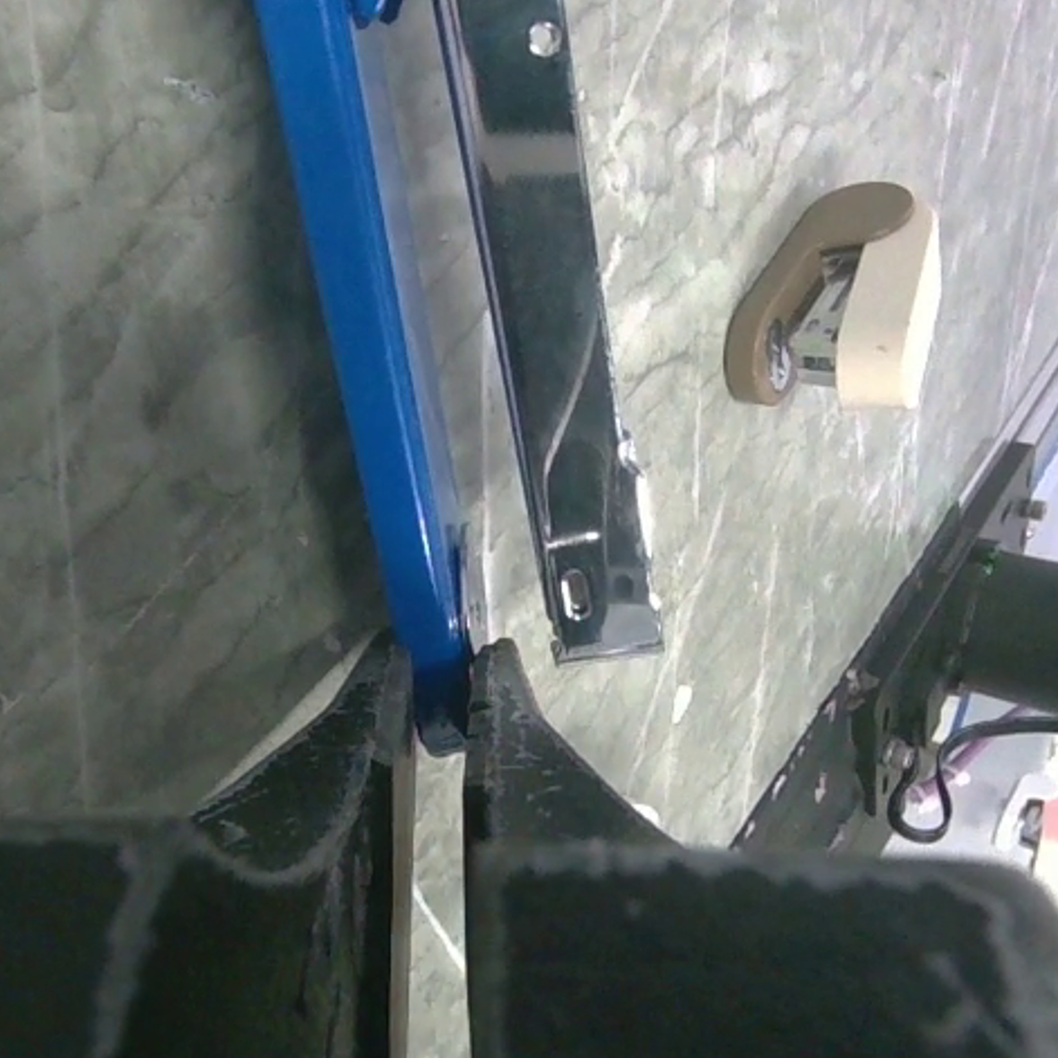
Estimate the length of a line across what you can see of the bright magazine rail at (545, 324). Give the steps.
Physical size ≈ 1.4 cm
Edges: (494, 333), (603, 316)
Size in the image = √((603 − 494)² + (333 − 316)²) = 110 px
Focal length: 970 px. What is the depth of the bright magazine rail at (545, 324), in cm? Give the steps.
Depth = focal length × physical size / size in the image = 970 × 1.4 / 110 = 12.3 cm
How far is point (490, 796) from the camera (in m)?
0.085
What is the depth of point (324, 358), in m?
0.141
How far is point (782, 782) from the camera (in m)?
0.322
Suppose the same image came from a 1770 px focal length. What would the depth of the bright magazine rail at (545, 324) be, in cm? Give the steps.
Depth = focal length × physical size / size in the image = 1770 × 1.4 / 110 = 22.5 cm
